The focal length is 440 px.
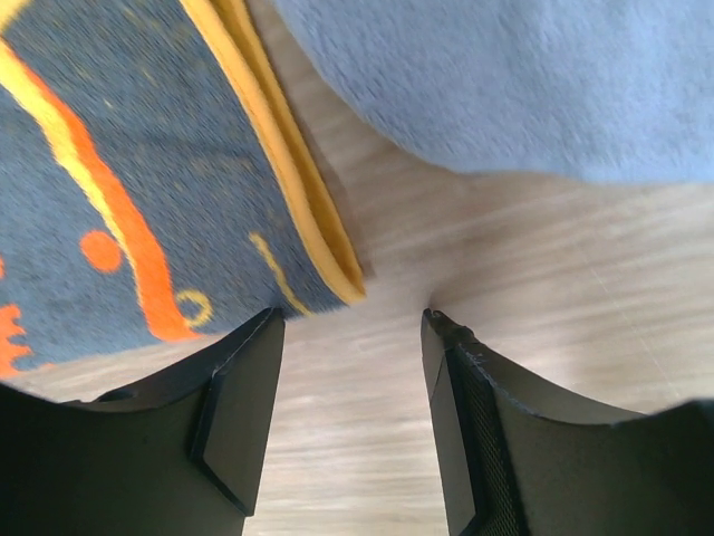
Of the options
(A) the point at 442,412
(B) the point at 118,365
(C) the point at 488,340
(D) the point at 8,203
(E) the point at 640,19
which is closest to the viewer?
(E) the point at 640,19

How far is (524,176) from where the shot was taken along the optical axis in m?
0.119

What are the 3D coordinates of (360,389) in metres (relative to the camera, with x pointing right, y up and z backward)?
(0.001, -0.050, -0.179)

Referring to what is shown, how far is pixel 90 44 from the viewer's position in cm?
12.3

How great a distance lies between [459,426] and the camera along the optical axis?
9.9 centimetres

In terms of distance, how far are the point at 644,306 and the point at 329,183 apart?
0.101m

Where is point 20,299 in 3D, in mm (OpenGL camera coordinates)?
(-153, -15, -196)

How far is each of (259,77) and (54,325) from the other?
0.153 metres

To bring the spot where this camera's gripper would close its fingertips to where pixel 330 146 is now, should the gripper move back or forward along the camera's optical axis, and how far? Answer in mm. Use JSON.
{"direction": "back", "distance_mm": 19}

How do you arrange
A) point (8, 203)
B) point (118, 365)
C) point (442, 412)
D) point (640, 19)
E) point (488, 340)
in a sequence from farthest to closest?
point (118, 365), point (8, 203), point (488, 340), point (442, 412), point (640, 19)

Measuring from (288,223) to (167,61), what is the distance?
56 millimetres

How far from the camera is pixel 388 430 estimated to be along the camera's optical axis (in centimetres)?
18.8

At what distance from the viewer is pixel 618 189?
0.114m

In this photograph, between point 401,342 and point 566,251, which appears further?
point 401,342

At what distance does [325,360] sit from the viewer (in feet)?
0.578

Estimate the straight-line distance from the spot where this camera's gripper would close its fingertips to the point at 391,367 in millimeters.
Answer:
32

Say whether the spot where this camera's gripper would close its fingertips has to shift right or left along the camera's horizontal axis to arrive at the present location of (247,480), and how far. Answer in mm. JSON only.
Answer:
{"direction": "left", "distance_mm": 24}

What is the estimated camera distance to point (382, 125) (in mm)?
111

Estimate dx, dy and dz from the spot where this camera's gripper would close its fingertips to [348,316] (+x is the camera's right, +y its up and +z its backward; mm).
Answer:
(-1, 0, -12)

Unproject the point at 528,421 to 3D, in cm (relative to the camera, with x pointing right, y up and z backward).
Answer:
(2.3, -2.1, -6.0)

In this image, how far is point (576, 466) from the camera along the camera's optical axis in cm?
5.2

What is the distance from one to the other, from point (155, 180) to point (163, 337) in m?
0.064

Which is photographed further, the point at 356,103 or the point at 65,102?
the point at 65,102

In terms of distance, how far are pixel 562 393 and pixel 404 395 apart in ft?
0.335

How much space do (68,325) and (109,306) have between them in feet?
0.100

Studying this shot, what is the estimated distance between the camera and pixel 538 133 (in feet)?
0.358
